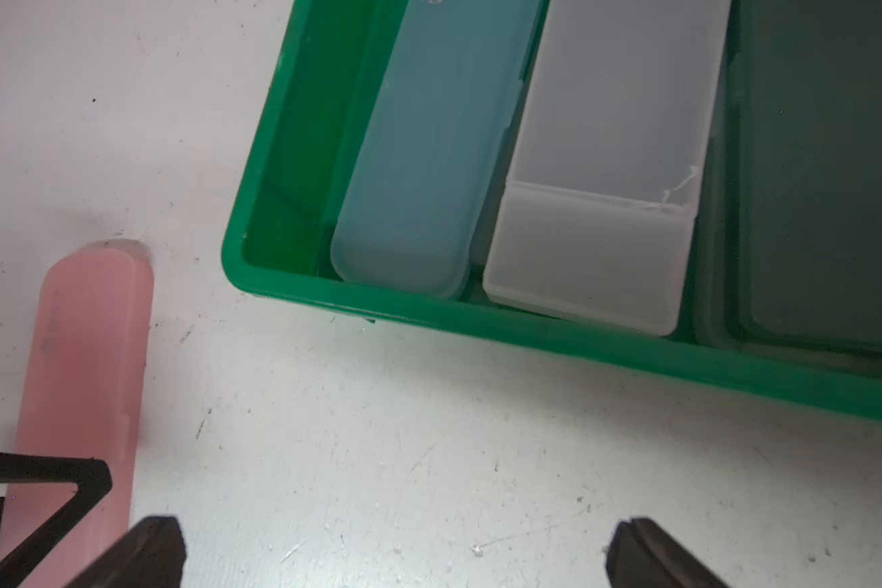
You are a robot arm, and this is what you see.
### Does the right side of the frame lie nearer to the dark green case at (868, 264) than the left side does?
yes

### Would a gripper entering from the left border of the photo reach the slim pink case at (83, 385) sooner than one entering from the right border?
yes

